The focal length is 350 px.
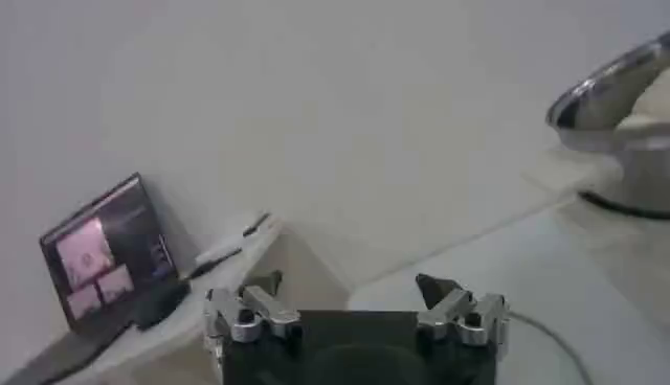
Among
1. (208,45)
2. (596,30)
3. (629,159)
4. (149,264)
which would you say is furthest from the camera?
(149,264)

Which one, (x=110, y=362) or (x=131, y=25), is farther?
(x=131, y=25)

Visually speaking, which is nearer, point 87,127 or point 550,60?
point 550,60

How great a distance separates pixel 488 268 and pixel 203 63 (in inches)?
25.47

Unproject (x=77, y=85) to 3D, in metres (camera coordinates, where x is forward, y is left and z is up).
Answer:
(0.767, 0.570, 0.241)

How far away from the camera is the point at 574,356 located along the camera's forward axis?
0.349m

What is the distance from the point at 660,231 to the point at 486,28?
0.422 metres

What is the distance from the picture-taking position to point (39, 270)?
3.146 feet

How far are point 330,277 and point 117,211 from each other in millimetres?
525

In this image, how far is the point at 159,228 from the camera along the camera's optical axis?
78.4 cm

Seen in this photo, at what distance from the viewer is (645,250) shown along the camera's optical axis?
27.6 cm

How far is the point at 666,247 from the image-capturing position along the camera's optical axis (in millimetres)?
256

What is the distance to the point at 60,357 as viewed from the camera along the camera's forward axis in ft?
2.085

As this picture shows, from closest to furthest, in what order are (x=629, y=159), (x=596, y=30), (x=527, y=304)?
(x=629, y=159)
(x=527, y=304)
(x=596, y=30)

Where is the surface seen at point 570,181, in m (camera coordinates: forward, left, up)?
(0.260, -0.180, 0.009)

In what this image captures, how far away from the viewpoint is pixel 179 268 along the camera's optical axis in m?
0.836

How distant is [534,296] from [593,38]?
0.400 metres

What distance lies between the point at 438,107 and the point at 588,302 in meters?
0.365

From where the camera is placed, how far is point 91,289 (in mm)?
848

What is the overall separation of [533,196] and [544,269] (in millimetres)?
176

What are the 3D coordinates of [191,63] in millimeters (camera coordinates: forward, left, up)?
(689, 284, 260)

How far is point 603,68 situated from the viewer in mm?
378

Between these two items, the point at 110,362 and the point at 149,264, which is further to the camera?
the point at 149,264
